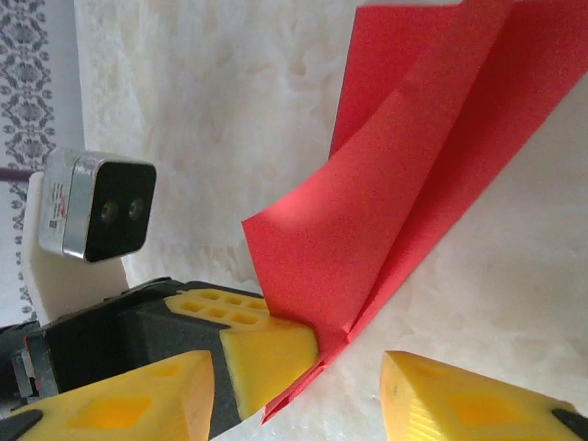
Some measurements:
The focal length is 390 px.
Pixel (99,400) is at a depth of 6.9 centimetres.
Between pixel (381,12) and pixel (187,312), the more distant from the lens is pixel (187,312).
The range from the camera to pixel (28,196) is 15.3 centimetres.
Pixel (430,214) appears at a camera distance of 12.0 centimetres.
The photo places pixel (554,52) at a depth of 9.2 centimetres.
A straight line from pixel (381,12) to pixel (430,214) would be 7.1 centimetres long.
Pixel (158,336) is at a depth of 14.9 centimetres.
Taking depth into account, pixel (187,312) and pixel (28,196) are 7.8 centimetres apart.
